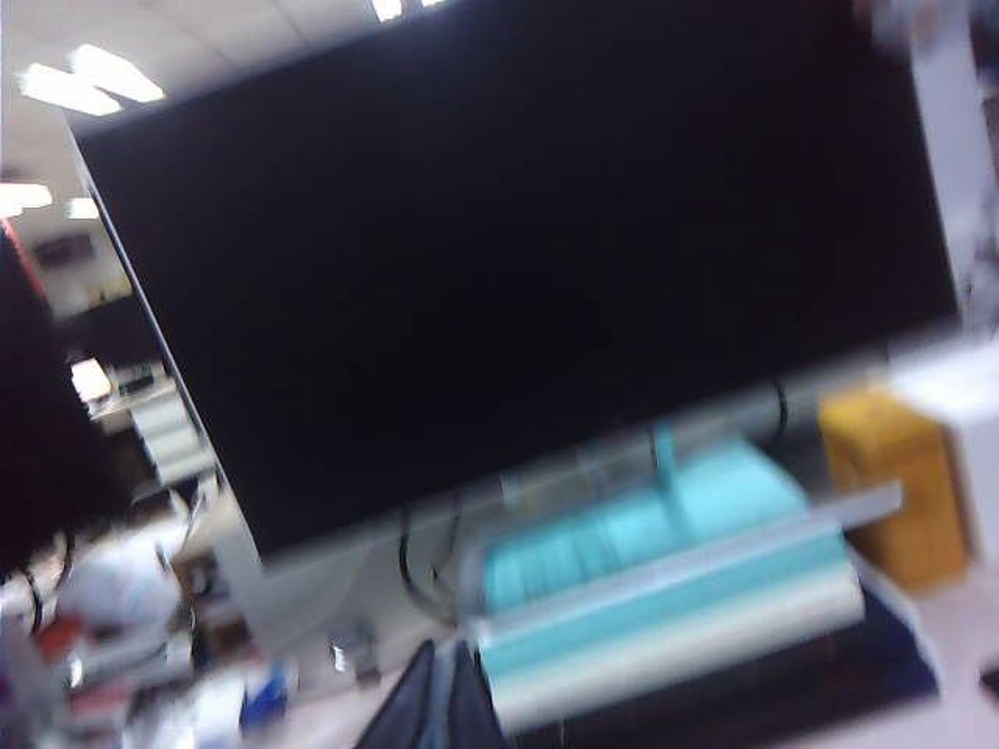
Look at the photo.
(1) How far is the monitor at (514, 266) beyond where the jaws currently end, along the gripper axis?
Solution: 380 mm
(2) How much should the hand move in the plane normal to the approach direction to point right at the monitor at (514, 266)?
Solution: 5 mm right / 106 mm down
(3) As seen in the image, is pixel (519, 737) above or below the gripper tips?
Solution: below
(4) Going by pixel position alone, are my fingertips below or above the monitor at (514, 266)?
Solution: below
